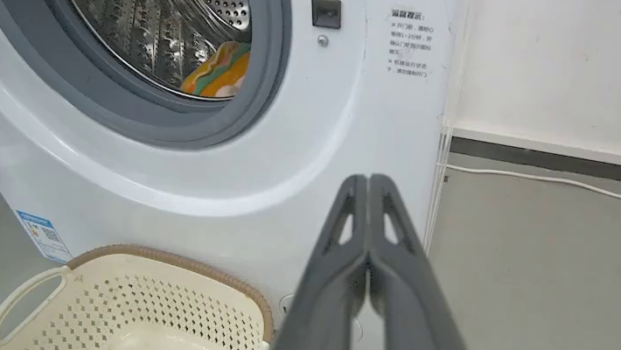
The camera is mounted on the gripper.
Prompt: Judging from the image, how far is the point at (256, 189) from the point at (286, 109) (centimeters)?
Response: 11.4

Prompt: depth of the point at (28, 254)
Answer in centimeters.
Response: 81.3

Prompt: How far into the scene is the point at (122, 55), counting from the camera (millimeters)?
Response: 565

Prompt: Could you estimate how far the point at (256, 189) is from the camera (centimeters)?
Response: 47.1

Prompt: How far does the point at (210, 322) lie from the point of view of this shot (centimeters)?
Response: 61.0

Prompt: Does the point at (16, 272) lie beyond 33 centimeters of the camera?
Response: yes

